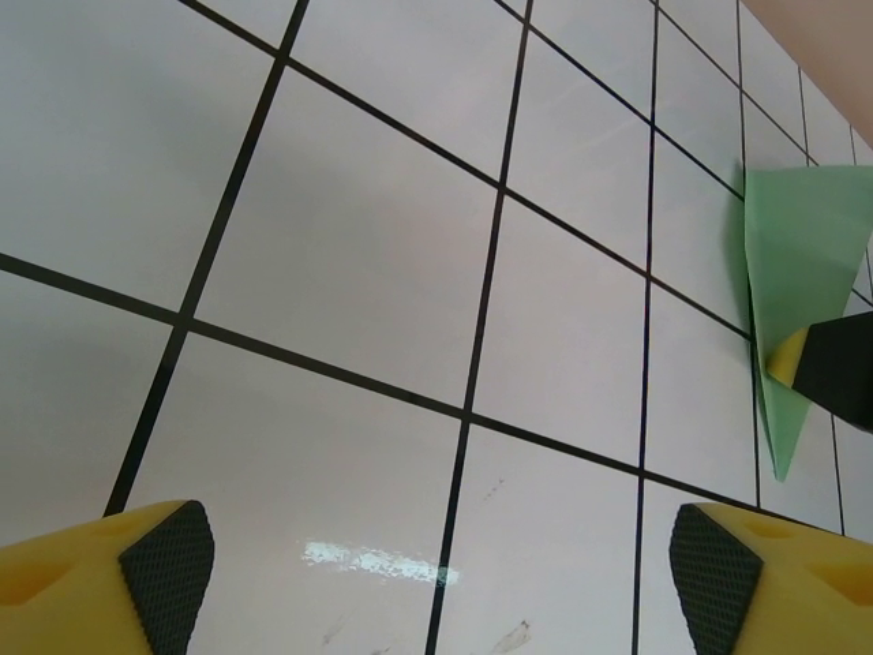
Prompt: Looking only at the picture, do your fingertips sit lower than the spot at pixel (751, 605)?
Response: no

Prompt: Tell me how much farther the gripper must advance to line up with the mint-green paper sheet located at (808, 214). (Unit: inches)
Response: ~11.2 in

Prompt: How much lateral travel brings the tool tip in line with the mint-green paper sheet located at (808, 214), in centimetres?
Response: right by 24.6 cm

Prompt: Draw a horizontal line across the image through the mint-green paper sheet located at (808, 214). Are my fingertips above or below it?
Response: below

